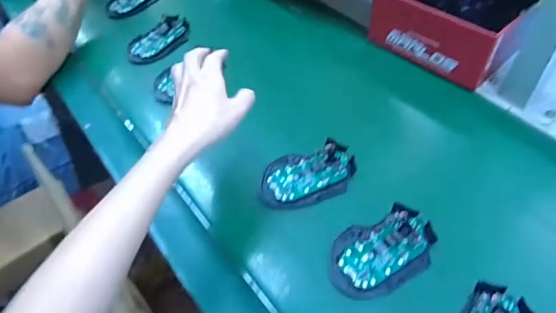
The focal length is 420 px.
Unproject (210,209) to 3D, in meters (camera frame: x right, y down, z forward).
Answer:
(-0.079, 0.062, 0.487)

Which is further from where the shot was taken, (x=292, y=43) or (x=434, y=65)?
(x=292, y=43)

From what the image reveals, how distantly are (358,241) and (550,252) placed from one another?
0.254 metres

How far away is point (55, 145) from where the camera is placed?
0.784 meters

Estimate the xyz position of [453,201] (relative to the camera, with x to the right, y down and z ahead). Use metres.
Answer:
(0.243, 0.063, 0.579)

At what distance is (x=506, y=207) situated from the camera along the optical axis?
537 mm

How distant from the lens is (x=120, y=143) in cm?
55.3

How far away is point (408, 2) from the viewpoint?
579mm

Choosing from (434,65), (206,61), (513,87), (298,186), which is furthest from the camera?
(434,65)

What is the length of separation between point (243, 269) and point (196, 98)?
185mm

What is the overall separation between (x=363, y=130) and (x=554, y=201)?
259mm

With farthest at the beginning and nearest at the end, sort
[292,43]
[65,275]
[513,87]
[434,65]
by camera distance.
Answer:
1. [292,43]
2. [434,65]
3. [513,87]
4. [65,275]

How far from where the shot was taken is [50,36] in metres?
0.614

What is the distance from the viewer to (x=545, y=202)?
0.506 meters

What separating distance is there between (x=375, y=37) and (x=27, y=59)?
50.9 cm

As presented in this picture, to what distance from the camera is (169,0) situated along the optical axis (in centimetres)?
76.9

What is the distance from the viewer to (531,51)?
1.643 ft

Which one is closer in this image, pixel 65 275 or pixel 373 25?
pixel 65 275

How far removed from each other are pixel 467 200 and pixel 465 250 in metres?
0.068

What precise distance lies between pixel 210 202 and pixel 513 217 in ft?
1.256

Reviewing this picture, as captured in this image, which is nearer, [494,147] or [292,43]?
[494,147]

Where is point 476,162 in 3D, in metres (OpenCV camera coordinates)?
(0.267, 0.008, 0.561)

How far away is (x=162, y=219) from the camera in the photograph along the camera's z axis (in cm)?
47.0
